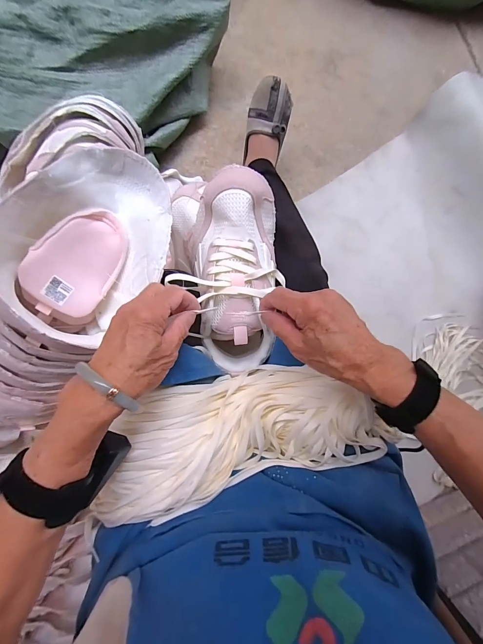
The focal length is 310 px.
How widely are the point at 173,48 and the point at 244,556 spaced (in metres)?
0.846

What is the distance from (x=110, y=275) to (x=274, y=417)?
0.808 feet

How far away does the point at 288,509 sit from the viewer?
31.3 centimetres

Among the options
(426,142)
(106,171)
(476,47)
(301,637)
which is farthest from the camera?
(476,47)

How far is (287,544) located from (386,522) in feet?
0.466

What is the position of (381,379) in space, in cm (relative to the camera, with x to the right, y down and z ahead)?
(11.5, 4.7, 25.5)

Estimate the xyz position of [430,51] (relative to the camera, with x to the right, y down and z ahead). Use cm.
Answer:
(48.6, -69.5, 79.4)

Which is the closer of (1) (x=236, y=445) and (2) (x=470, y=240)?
(1) (x=236, y=445)

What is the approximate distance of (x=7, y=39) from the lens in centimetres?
56.7

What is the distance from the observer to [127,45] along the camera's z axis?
0.606m

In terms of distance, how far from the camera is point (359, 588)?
223 millimetres

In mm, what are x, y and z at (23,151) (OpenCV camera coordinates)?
(-319, -250, 452)

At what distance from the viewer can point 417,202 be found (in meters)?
0.767

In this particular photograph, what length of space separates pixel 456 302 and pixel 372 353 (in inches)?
26.54

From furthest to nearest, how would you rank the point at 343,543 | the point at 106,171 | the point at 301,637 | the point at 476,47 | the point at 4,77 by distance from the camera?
the point at 476,47 → the point at 4,77 → the point at 106,171 → the point at 343,543 → the point at 301,637

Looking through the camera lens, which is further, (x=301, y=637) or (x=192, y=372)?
(x=192, y=372)

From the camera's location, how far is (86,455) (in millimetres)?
244

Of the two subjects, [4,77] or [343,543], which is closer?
[343,543]

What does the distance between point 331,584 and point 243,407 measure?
174 millimetres

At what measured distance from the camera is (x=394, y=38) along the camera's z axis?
77.9 centimetres

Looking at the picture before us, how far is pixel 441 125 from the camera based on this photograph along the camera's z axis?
72.0 centimetres

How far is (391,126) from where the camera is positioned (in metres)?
0.786

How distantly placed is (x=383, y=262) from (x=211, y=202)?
53.5cm
